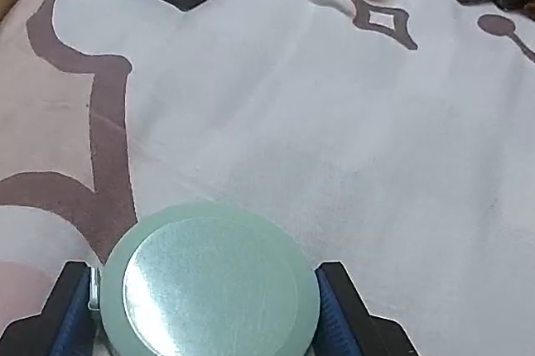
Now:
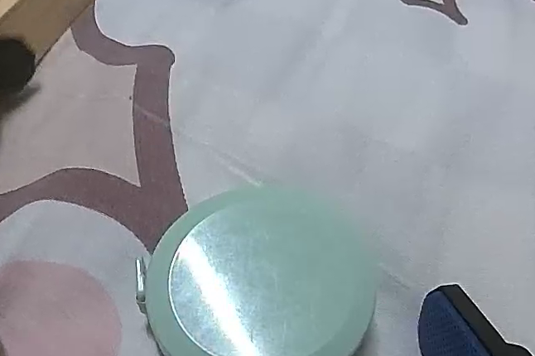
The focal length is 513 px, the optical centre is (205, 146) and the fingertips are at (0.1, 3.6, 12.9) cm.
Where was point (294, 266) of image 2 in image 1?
[243, 279]
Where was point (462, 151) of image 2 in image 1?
[405, 173]
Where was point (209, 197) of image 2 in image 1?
[161, 209]
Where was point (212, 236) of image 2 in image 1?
[163, 247]
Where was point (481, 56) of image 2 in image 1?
[428, 82]
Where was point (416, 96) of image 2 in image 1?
[364, 118]
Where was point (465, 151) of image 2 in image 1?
[408, 173]
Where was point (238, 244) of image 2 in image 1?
[189, 256]
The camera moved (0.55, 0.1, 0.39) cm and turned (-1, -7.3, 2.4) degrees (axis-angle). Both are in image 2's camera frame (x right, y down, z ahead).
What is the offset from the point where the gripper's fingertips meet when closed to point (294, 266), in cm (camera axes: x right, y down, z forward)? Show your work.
Same point in image 1: (243, 279)
Lens distortion: too large to triangulate
Depth ≈ 10.5 cm
Right of the camera = (x - centre x) * depth / focal length = (294 - 205) * 10.5 / 513 = 1.8 cm
Down from the camera = (y - centre y) * depth / focal length = (266 - 146) * 10.5 / 513 = 2.5 cm
Offset = (right, down, depth) - fingertips = (1.8, 2.5, 10.5) - (0.1, 3.6, 12.9) = (1.7, -1.1, -2.4) cm
Between the fingers? maybe
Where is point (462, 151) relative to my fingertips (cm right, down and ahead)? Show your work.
Same point in image 1: (405, 173)
Lens distortion: too large to triangulate
Depth ≈ 12.2 cm
Right of the camera ≈ 6.7 cm
Down from the camera ≈ 0.2 cm
Offset = (right, down, depth) - fingertips = (6.7, 0.2, 12.2) - (0.1, 3.6, 12.9) = (6.6, -3.4, -0.7) cm
Between the fingers? no
